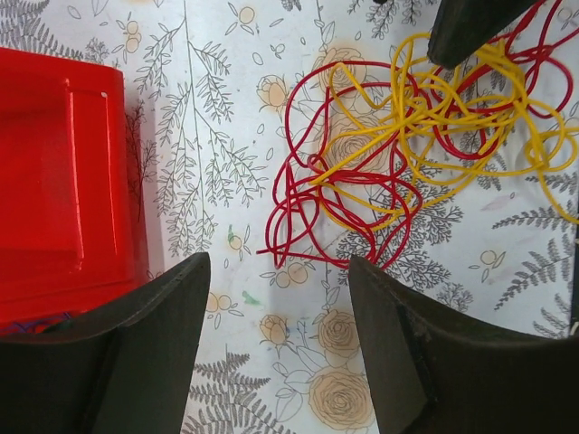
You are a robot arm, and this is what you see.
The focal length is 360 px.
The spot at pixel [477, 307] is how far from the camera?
Around 18.6cm.

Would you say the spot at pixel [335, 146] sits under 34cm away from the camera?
yes

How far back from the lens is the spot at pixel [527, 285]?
That's 17.9cm.

